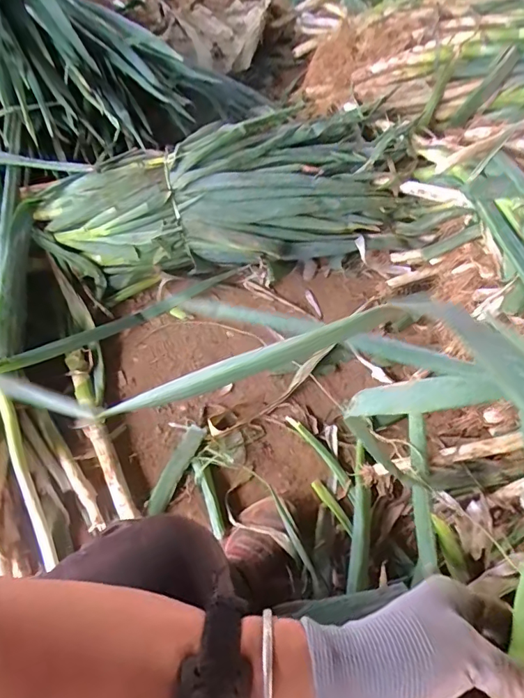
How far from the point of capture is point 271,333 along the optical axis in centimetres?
88.9

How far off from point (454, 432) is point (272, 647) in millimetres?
635

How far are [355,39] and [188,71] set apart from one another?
0.46 m

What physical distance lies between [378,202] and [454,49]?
1.690 feet

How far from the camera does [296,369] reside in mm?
871

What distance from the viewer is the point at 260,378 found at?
87.9cm

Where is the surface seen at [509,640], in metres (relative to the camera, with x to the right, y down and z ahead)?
(0.150, 0.177, 0.287)

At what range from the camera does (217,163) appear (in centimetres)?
90.4

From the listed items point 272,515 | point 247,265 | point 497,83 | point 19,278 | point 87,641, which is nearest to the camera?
point 87,641

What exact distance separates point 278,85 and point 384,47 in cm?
38.0

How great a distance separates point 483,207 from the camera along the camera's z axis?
87.7cm

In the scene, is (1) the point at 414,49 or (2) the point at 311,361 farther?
(1) the point at 414,49

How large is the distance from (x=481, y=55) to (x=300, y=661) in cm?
131.1

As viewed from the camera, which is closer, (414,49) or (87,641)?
(87,641)

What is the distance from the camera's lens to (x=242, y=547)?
26.52 inches

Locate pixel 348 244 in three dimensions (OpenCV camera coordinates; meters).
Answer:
(0.177, -0.212, 0.966)

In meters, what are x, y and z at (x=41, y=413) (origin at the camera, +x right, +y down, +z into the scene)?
(-0.347, 0.101, 0.745)

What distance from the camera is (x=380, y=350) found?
0.89m

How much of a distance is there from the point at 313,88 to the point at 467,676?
1327 mm

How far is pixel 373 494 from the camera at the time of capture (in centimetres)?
74.2

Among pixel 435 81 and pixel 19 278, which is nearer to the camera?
pixel 19 278

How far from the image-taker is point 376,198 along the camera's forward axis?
0.92 meters

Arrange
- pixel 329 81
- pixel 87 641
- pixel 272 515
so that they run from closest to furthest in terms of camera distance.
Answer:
pixel 87 641 < pixel 272 515 < pixel 329 81
